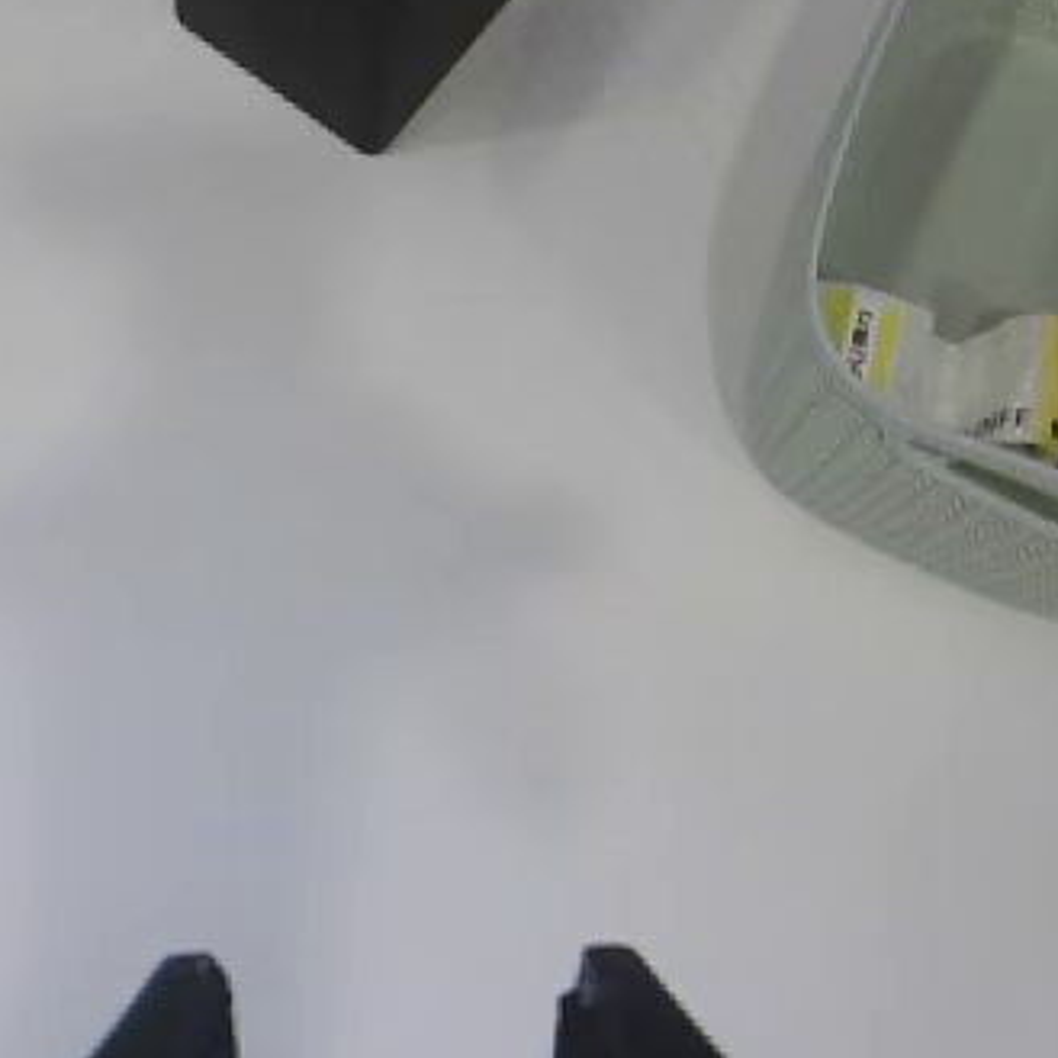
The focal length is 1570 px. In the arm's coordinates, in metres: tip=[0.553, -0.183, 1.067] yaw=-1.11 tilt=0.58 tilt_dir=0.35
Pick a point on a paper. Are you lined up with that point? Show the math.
Paper: at (995, 390)
Spot straight below the gripper: (284, 932)
Offset right in the image ≈ 0.194 m
Offset up in the image ≈ 0.147 m
Image right, in the arm's axes = (cos(yaw), sin(yaw)) = (cos(-1.11), sin(-1.11)) = (0.445, -0.896)
Image up, in the arm's axes = (-sin(yaw), cos(yaw)) = (0.896, 0.445)
Move = offset right * image right + offset up * image up = 0.194 * (0.445, -0.896) + 0.147 * (0.896, 0.445) = (0.218, -0.108) m
Goal = tip + move = (0.553, -0.183) + (0.218, -0.108) = (0.771, -0.291) m
Length of the move = sqrt(0.218^2 + (-0.108)^2) = 0.243 m
Lined up (within 0.02 m)? 0.243 >= 0.02, so no
